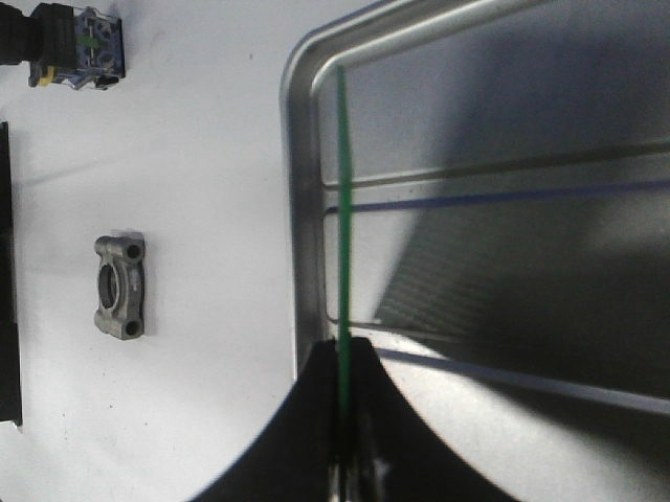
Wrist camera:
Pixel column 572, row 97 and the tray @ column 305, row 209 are 88 mm apart.
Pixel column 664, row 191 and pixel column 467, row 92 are 52 mm apart.
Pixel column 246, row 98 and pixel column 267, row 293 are 77 mm apart.
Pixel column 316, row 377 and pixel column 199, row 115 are 167 mm apart.
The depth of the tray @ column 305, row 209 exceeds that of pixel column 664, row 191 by 71 mm.
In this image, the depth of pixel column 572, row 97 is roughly 115 mm.
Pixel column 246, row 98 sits 204 mm from the camera.
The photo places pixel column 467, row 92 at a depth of 133 mm.
